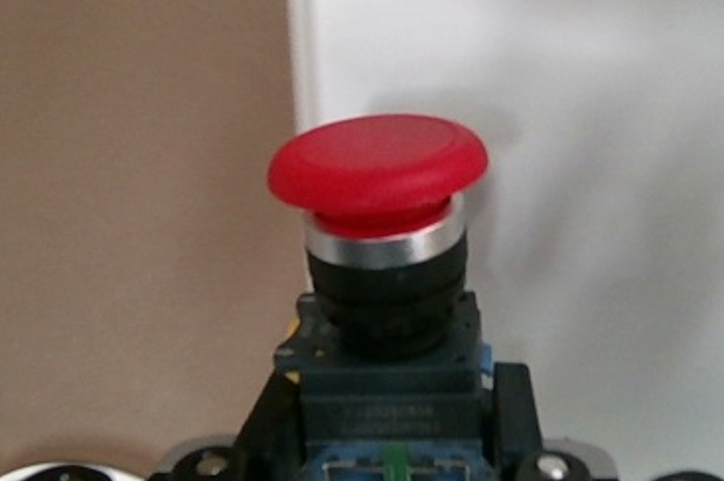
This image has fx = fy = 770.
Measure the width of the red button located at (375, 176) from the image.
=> 4 centimeters
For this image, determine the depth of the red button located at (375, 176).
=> 13 centimeters
